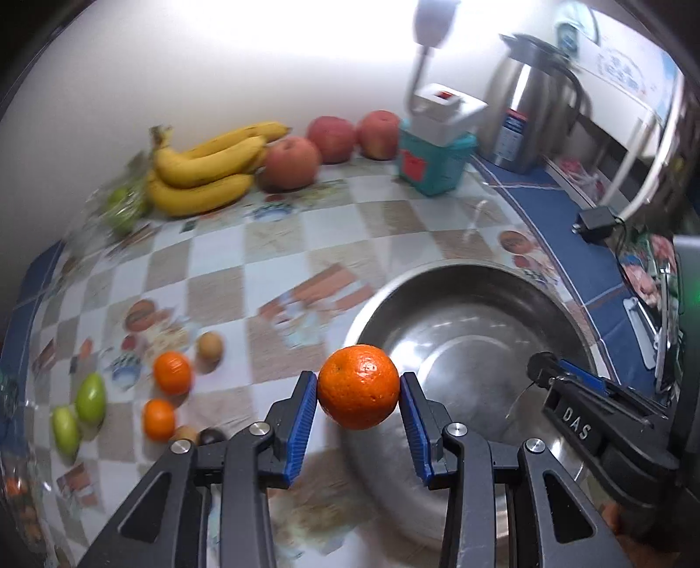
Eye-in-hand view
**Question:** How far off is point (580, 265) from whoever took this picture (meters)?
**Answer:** approx. 0.272 m

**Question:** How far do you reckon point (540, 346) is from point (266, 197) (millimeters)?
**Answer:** approx. 356 mm

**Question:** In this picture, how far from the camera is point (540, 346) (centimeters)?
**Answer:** approx. 21.3 cm

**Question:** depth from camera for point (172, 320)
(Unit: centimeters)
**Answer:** approx. 22.3 cm

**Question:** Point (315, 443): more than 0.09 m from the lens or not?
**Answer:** yes

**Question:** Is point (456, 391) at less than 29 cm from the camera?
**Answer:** yes

